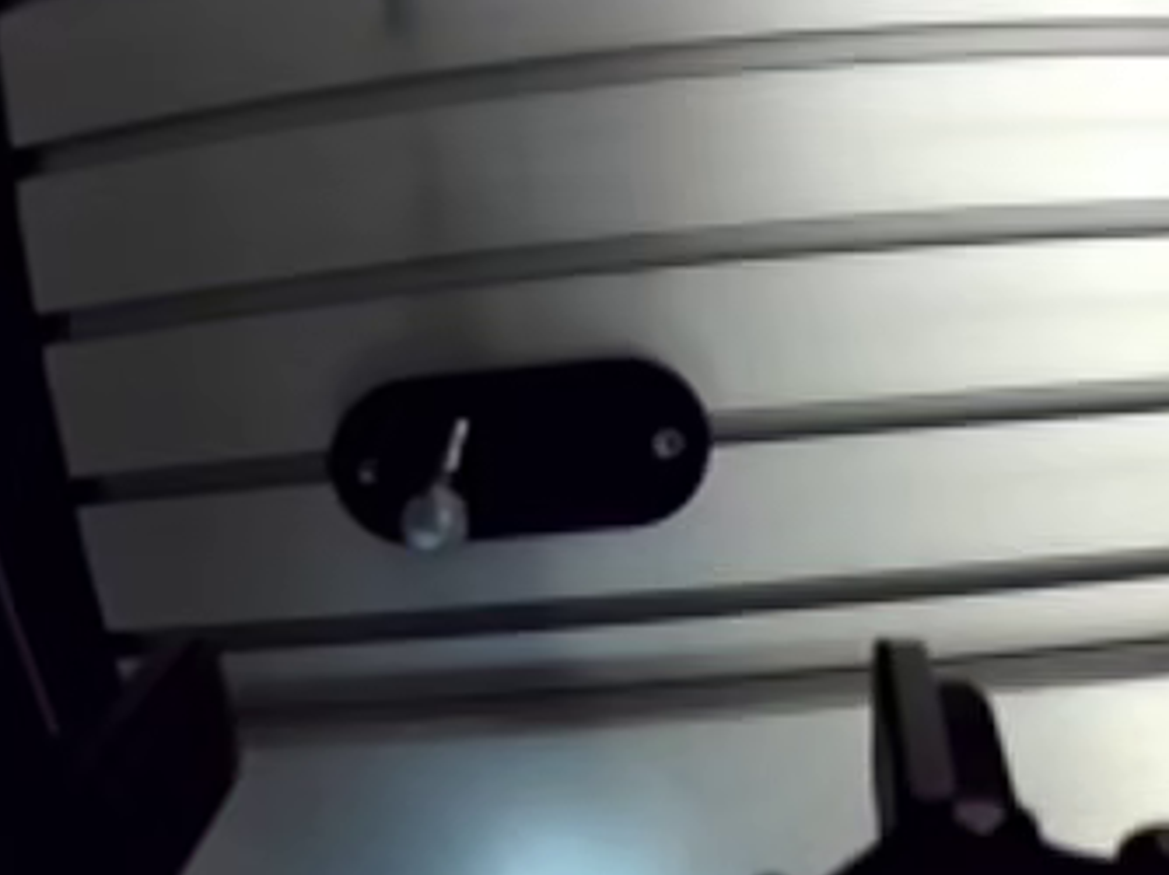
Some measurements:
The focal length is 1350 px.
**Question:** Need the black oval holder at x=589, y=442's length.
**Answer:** 0.107 metres

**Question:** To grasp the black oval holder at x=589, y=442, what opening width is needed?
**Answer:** 0.043 metres

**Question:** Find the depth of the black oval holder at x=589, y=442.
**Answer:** 0.353 metres

